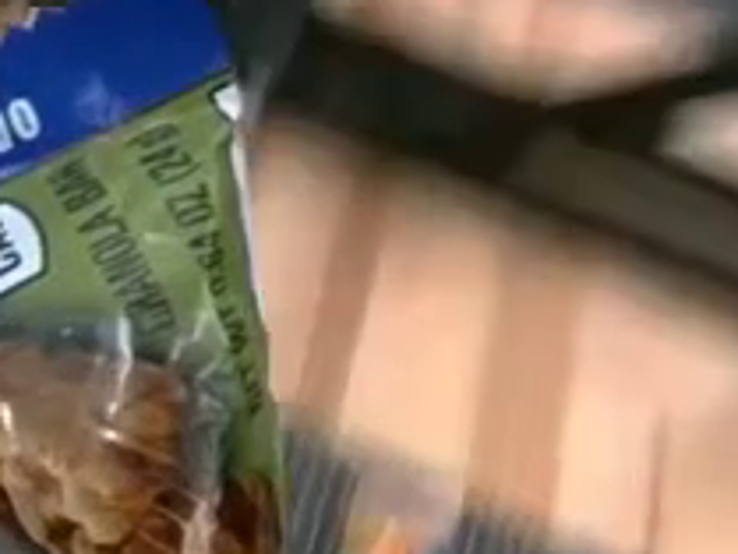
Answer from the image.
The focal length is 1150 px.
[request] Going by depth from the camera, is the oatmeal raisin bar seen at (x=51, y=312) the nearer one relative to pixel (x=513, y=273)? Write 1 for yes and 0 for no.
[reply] 1
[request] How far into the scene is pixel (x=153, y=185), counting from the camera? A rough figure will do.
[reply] 9 centimetres
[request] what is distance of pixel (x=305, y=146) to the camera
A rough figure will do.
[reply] 54 centimetres
